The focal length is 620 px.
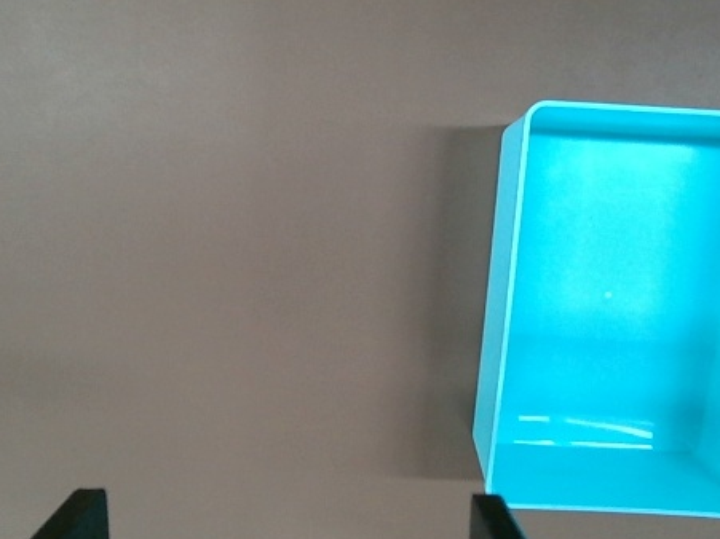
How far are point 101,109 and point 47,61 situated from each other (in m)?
0.062

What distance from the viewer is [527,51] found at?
544 millimetres

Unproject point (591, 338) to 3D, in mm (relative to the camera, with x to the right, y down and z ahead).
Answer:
(215, 65, 582)

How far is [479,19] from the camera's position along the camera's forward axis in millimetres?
539

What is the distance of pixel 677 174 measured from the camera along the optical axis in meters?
0.561

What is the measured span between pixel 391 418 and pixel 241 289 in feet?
0.618

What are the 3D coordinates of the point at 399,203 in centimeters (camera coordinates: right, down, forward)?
(3.5, -5.9, 56.0)

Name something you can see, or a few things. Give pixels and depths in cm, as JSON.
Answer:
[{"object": "bin", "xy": [498, 311], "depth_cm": 50.6}]

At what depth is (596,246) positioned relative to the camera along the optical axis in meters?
0.569

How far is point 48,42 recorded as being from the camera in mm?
530

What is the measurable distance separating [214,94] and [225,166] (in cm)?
6.3

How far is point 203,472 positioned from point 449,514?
0.804 feet

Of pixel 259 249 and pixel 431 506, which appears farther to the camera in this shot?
pixel 431 506

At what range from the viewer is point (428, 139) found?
21.76 inches

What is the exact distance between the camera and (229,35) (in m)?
0.534

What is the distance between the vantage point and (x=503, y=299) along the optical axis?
0.486m

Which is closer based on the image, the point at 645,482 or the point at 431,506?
the point at 645,482
